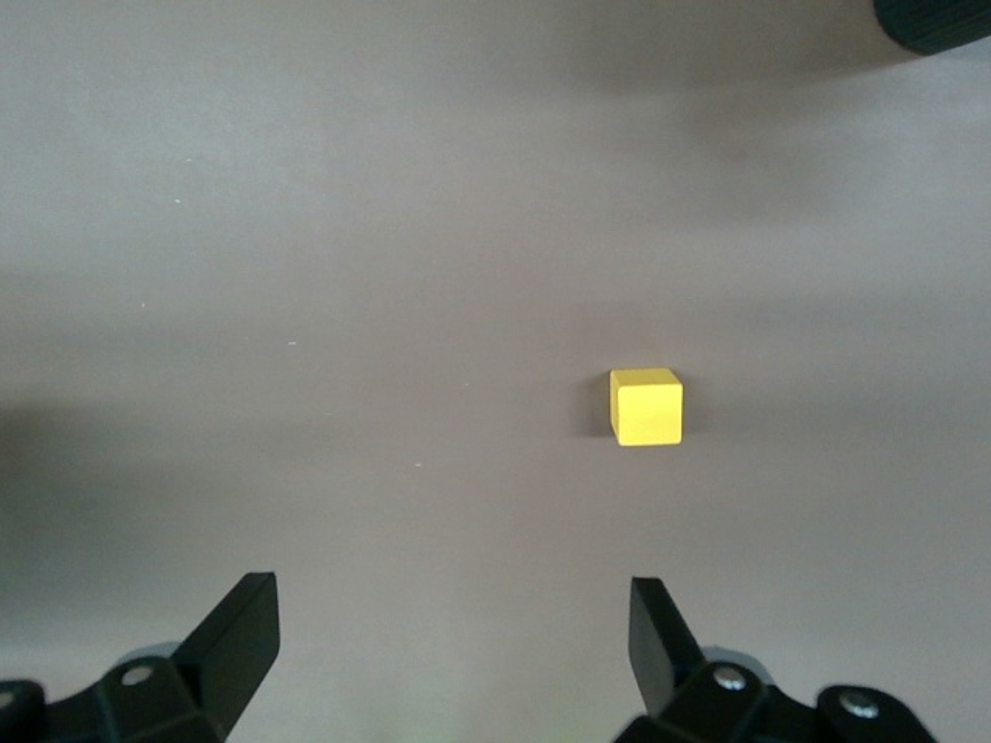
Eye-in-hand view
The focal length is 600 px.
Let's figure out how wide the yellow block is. about 0.055 metres
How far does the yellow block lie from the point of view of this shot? about 0.462 metres
